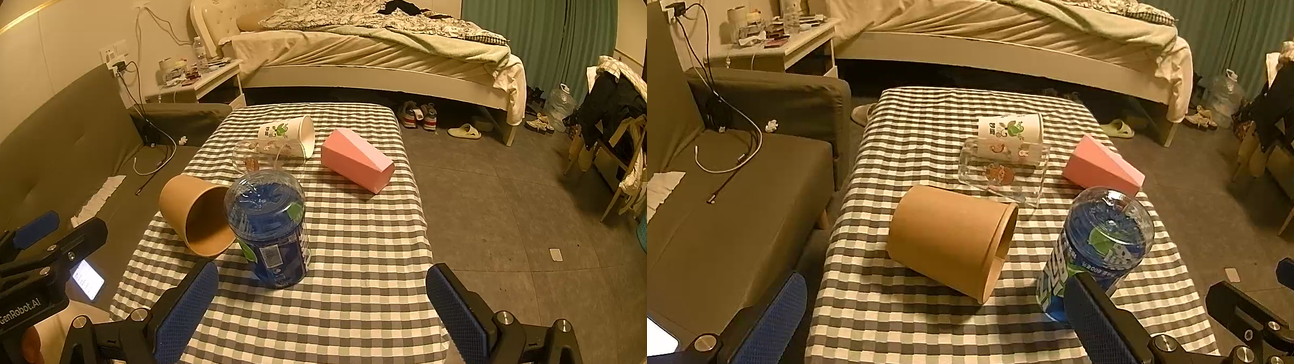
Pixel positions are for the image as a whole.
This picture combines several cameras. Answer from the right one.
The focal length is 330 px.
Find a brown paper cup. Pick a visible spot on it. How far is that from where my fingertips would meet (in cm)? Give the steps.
Where the fingertips would meet: at (934, 267), depth ≈ 13.1 cm
Brown paper cup: at (953, 238), depth ≈ 24.2 cm
Ahead = object depth − fingertip depth = 24.2 − 13.1 = 11.1 cm
Right of the fingertips ≈ 1.4 cm
Down from the fingertips ≈ 0.7 cm
Straight-line distance = √(ahead² + right² + down²) = √(11.1² + 1.4² + 0.7²) = 11.2 cm
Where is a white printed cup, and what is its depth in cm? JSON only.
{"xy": [1011, 129], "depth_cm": 39.8}
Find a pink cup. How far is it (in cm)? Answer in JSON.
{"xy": [1102, 167], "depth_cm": 35.9}
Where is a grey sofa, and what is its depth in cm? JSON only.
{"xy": [733, 235], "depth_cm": 56.5}
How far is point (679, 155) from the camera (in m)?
0.735
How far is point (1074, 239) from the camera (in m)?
0.217
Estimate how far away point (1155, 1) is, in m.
2.261
